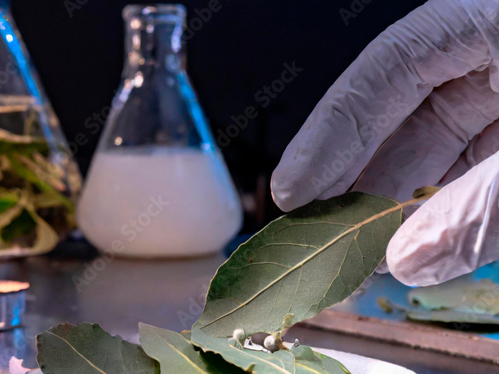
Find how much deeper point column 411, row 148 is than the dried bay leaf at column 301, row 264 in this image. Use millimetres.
about 74 millimeters

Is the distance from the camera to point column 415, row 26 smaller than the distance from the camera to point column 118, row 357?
no

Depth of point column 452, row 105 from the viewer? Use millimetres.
about 413 millimeters

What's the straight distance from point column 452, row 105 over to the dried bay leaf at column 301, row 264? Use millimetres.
about 108 millimeters

